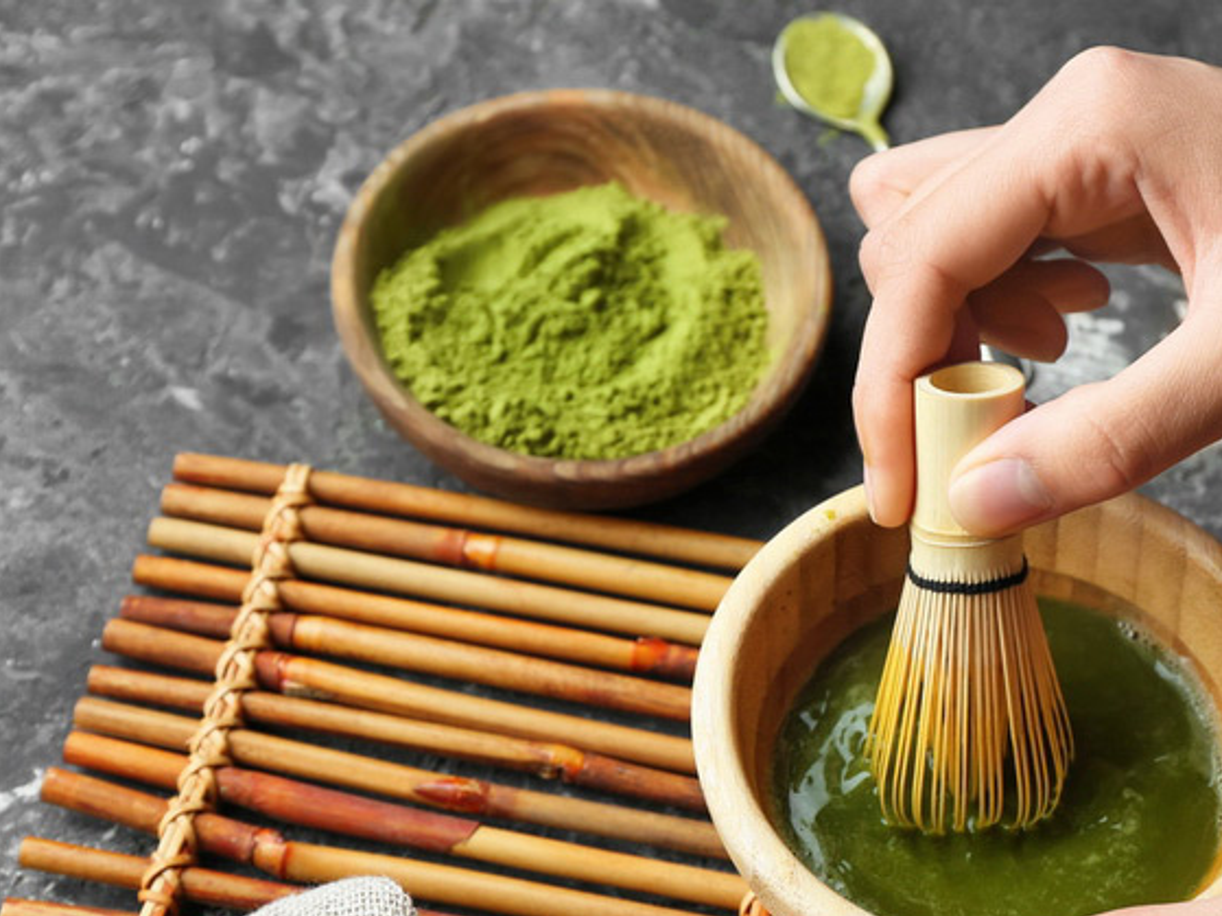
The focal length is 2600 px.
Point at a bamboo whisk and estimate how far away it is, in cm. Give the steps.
Location: (965, 643)
Opposite edges: (960, 368), (969, 827)
Span in pixels = √((969 − 960)² + (827 − 368)²) = 459 px
True span ≈ 8.1 cm
Distance = focal length × true span / span in pixels = 2600 × 8.1 / 459 = 45.9 cm
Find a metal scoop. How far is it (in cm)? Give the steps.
Location: (871, 86)
Opposite edges: (788, 25), (888, 147)
Span in pixels = √((888 − 788)² + (147 − 25)²) = 158 px
True span ≈ 3.7 cm
Distance = focal length × true span / span in pixels = 2600 × 3.7 / 158 = 60.9 cm
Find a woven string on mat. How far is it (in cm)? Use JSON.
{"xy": [219, 713], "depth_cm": 51.6}
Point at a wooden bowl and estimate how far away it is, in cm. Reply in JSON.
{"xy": [1065, 567], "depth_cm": 48.6}
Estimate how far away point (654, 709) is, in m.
0.52
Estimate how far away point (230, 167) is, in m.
0.60
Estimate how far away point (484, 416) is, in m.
0.54
